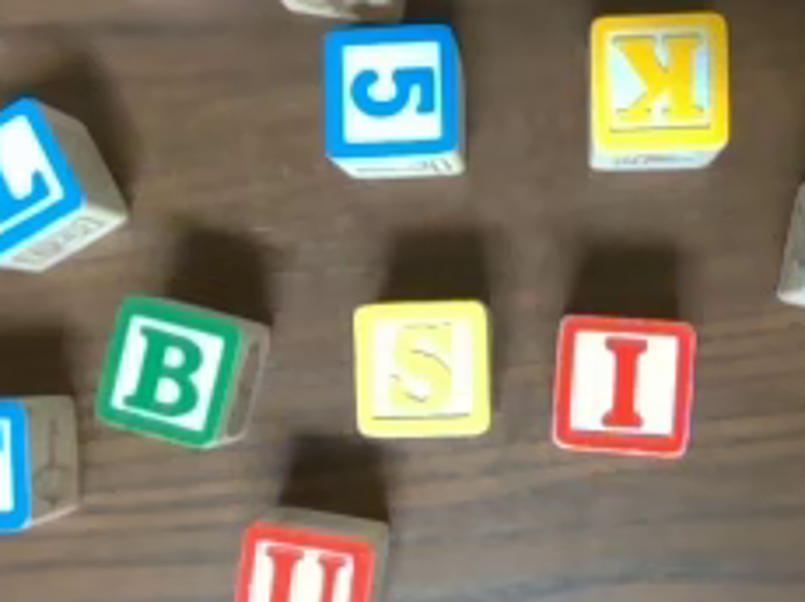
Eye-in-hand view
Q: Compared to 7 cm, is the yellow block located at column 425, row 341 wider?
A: No.
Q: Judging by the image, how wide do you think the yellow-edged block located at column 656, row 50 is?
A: 2.9 cm.
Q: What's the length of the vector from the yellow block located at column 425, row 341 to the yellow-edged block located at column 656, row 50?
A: 8.3 cm.
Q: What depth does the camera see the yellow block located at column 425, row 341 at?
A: 25.8 cm.
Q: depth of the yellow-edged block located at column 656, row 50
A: 25.4 cm.
